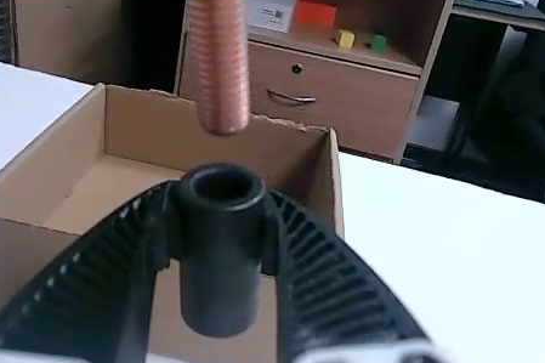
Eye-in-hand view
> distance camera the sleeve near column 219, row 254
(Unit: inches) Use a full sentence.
The sleeve near column 219, row 254 appears at a camera distance of 4.6 inches.
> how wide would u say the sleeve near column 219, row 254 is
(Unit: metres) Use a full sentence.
Edge to edge, the sleeve near column 219, row 254 spans 0.018 metres.
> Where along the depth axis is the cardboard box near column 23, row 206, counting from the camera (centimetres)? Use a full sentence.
Measured from the camera, the cardboard box near column 23, row 206 is 25.2 centimetres away.
